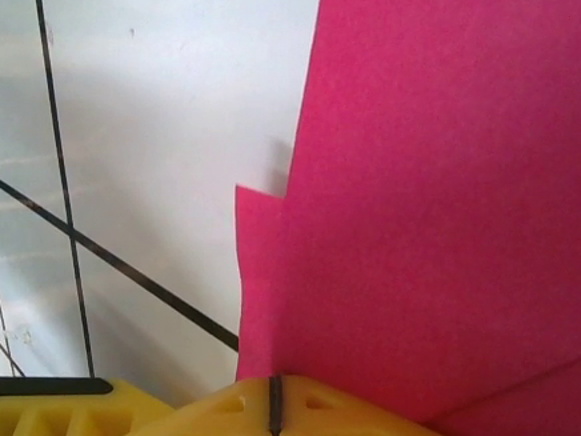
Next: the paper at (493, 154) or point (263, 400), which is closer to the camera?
paper at (493, 154)
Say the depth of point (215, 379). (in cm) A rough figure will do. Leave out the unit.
11
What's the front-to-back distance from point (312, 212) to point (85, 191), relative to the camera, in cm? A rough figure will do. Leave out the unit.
6
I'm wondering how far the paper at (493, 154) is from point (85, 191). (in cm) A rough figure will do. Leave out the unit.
11
